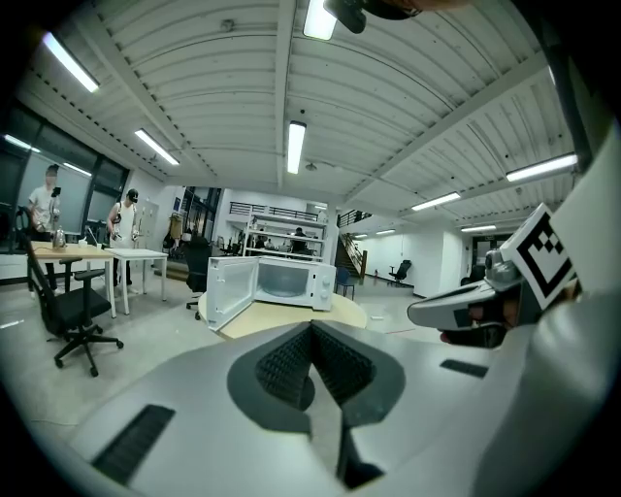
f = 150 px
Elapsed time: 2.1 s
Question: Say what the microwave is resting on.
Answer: The microwave is on a light wooden table.

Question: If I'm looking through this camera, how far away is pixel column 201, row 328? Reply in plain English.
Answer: Looks like 1.45 m.

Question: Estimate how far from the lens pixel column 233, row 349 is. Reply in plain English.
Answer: 0.06 m, roughly.

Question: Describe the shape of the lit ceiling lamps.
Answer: The ceiling lamps are long, narrow rectangles.

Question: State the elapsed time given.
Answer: The elapsed time is 2.1 s.

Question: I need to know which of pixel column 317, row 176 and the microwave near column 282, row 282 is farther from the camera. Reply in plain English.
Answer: That's pixel column 317, row 176.

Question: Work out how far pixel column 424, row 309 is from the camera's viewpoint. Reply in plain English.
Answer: I'd estimate 0.13 m.

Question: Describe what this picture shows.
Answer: A wide-angle view from a gripper shows a white microwave with its door open on a table in a large room, with office chairs, desks and two people standing on the left.

